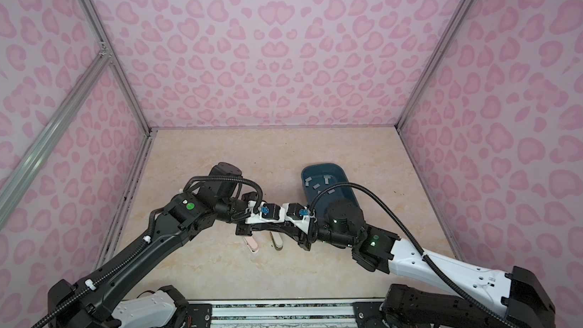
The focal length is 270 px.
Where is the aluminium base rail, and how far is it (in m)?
(373, 318), 0.741 m
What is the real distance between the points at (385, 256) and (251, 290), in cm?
44.1
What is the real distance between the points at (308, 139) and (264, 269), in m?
0.587
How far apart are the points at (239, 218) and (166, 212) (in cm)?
16.6
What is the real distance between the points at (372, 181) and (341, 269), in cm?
37.6
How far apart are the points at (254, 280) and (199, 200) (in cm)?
42.0
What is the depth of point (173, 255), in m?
0.869
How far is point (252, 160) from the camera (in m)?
1.113
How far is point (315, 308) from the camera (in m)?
0.773
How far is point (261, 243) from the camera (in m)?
0.889
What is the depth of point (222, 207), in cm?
58.4
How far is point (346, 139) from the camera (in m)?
1.200
